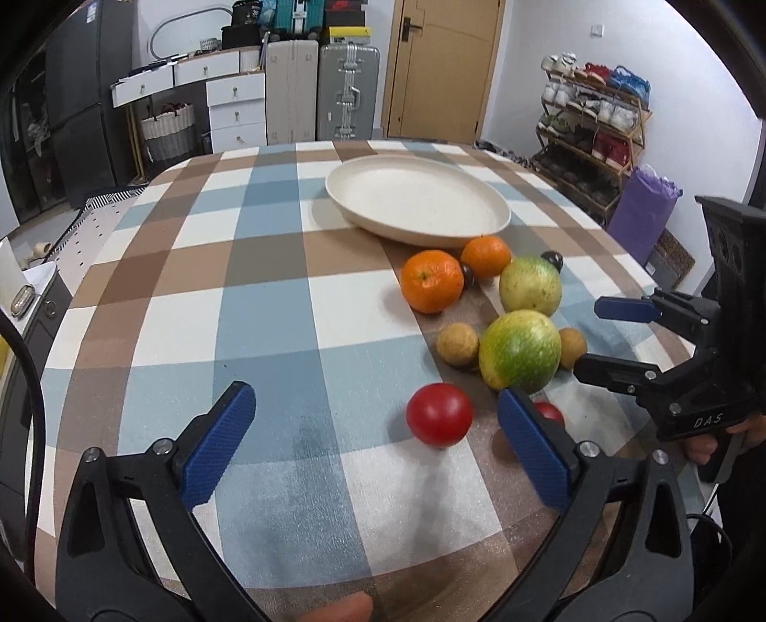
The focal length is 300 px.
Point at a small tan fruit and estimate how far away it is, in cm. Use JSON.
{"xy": [458, 339], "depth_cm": 16.8}
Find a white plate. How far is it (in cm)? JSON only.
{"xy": [408, 199], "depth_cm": 33.5}
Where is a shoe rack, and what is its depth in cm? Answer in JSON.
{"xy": [602, 210], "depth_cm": 122.2}
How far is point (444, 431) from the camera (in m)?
0.127
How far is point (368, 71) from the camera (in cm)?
142.7
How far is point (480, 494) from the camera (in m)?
0.124
